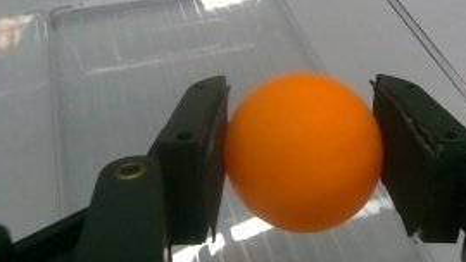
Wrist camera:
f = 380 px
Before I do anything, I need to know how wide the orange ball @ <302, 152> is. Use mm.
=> 35 millimetres
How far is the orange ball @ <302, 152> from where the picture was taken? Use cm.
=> 7.9 centimetres
